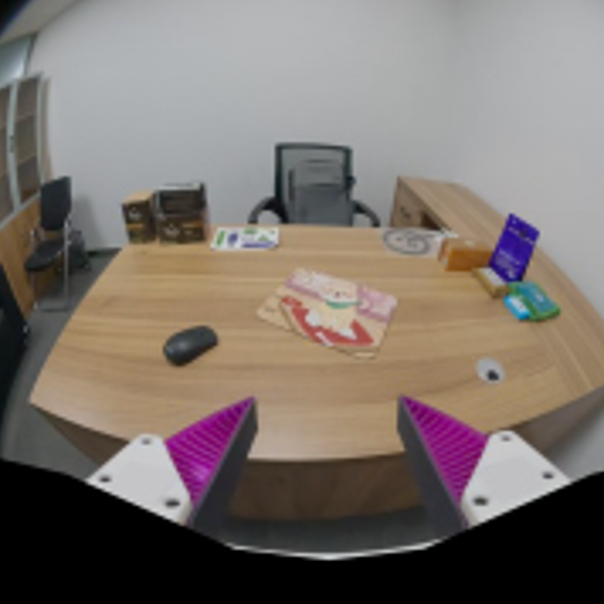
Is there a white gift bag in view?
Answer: Nope
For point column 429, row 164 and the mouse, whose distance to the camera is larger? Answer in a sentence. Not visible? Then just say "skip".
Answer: Of point column 429, row 164 and the mouse, the one farther from the camera is point column 429, row 164.
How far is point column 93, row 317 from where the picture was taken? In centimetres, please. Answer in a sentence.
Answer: From where the picture was taken, point column 93, row 317 is about 57 centimeters away.
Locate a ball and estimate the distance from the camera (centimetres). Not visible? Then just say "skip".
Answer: skip
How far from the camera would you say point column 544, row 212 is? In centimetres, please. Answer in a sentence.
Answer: In camera coordinates, point column 544, row 212 has a depth of 94 centimeters.
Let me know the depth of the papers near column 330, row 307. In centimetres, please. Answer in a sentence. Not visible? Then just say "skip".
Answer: Along the camera's viewing axis, the papers near column 330, row 307 is 63 centimeters out.
